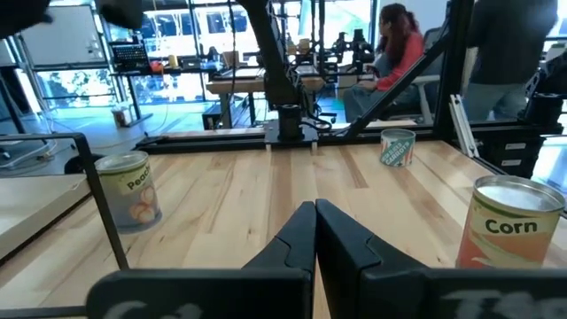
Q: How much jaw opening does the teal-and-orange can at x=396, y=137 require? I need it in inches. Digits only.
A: 2.3
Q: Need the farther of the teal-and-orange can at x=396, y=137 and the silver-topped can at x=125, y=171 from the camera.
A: teal-and-orange can
